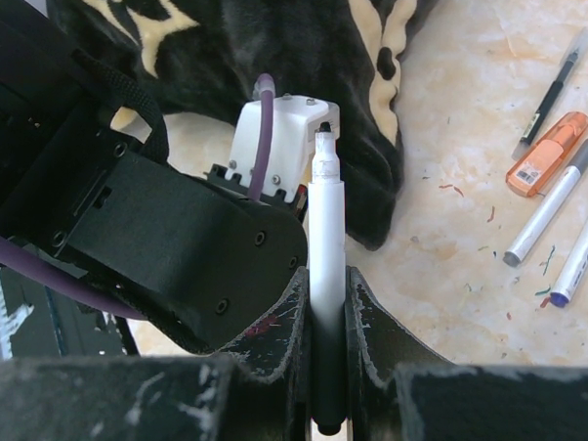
How long is the orange marker at column 534, row 167, measured along its longest visible side? Use millimeters. Use a full sentence. -> Along its longest axis, the orange marker at column 534, row 167 measures 87 millimetres.
How far is the orange marker at column 534, row 167 from me, looking through this camera? Use millimeters. Use a full sentence. -> The camera sees the orange marker at column 534, row 167 at a depth of 334 millimetres.
How far should the jaws open to grab the orange marker at column 534, row 167? Use millimeters. Use a full sentence. -> The orange marker at column 534, row 167 measures 25 millimetres across.
How far into the scene is the white marker at column 555, row 198, counting from the camera? Use millimeters. Use a full sentence. -> The white marker at column 555, row 198 is at a depth of 325 millimetres.
